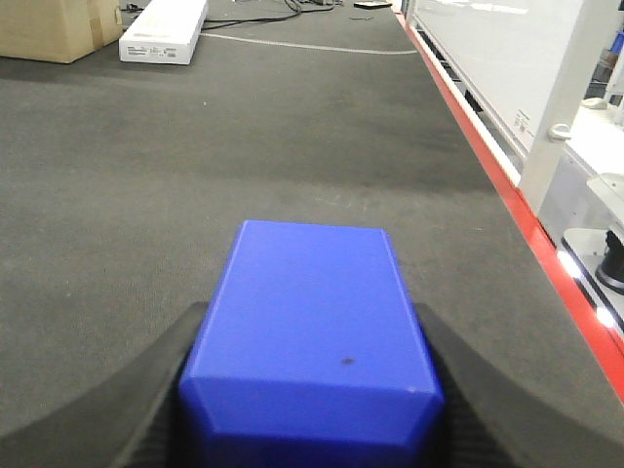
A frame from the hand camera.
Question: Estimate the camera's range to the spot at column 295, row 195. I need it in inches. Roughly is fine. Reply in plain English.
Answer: Looking through the camera, the spot at column 295, row 195 is about 24 in away.

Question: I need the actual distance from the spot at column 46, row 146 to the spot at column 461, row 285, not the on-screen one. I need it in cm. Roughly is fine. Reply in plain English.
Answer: A string stretched from the spot at column 46, row 146 to the spot at column 461, row 285 would measure 57 cm.

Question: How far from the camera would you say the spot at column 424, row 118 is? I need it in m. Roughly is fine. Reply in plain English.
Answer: Looking through the camera, the spot at column 424, row 118 is about 0.88 m away.

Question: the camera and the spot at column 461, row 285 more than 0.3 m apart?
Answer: Yes.

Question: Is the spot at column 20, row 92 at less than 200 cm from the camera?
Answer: Yes.

